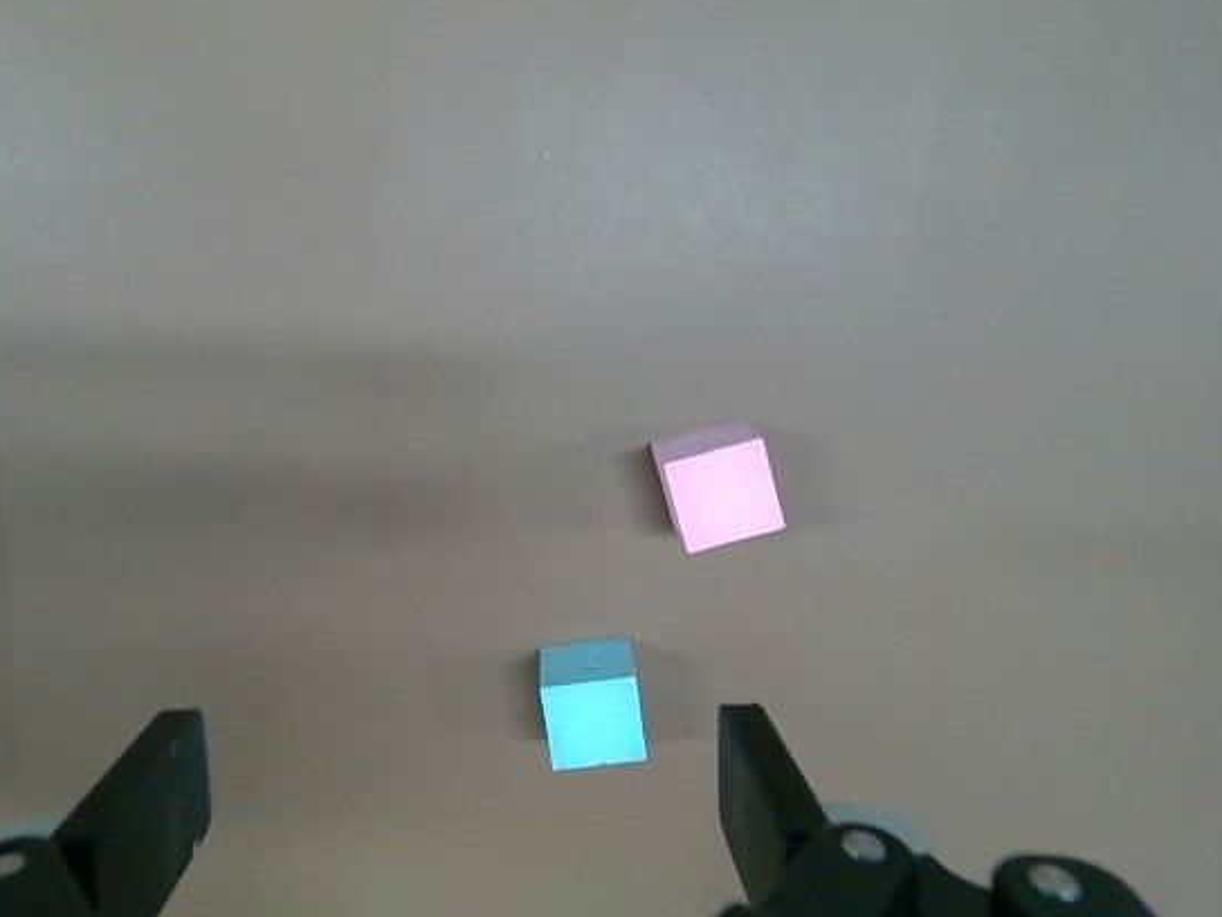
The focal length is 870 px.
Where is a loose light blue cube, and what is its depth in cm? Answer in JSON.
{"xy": [594, 706], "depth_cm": 55.6}
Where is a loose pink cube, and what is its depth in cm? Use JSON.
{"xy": [722, 486], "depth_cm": 52.6}
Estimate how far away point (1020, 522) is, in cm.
58.3
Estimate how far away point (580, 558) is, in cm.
59.4
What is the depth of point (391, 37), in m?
0.539
